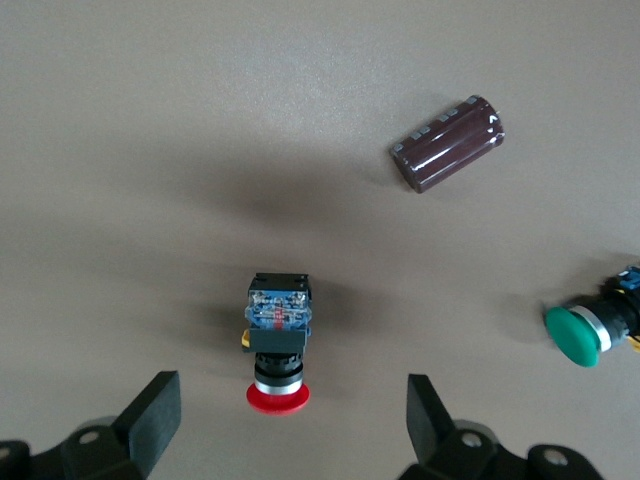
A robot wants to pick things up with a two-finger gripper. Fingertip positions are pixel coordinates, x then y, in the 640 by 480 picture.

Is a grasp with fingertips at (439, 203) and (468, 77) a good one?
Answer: Yes

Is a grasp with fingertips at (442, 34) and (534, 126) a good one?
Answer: No

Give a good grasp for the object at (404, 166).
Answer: [[419, 102], [462, 184]]

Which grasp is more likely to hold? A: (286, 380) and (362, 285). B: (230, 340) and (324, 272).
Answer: B

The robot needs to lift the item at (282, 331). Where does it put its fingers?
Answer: [[232, 300], [327, 315]]

